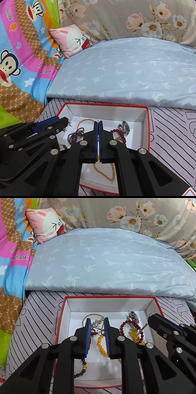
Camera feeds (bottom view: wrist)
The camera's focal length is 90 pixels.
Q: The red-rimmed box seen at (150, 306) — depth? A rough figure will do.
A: 9in
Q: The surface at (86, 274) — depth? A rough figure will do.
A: 12in
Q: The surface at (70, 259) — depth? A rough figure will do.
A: 14in
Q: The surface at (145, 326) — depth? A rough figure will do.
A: 8in
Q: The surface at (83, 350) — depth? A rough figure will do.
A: 3in
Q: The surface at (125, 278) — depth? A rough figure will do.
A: 12in
